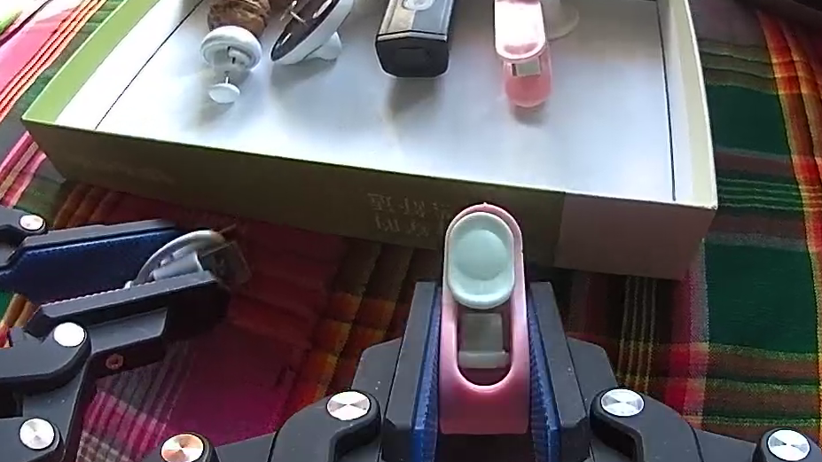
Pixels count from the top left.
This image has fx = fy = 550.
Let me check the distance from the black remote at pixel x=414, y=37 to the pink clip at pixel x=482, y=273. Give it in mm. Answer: 105
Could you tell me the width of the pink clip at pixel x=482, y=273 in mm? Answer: 17
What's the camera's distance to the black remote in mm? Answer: 189
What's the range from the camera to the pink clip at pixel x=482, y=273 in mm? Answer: 111
